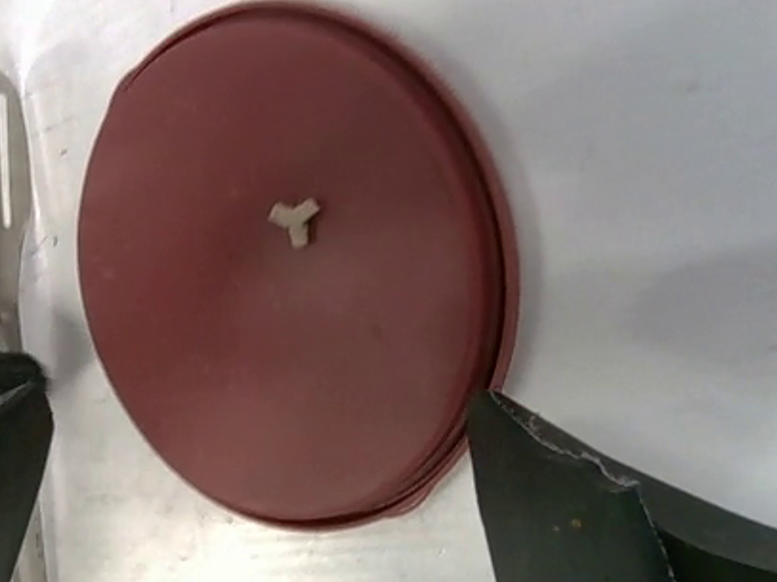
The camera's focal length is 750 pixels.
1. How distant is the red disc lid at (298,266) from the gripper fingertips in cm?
roughly 5.1 centimetres
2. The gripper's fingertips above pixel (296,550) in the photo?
yes
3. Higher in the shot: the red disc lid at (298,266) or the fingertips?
the red disc lid at (298,266)
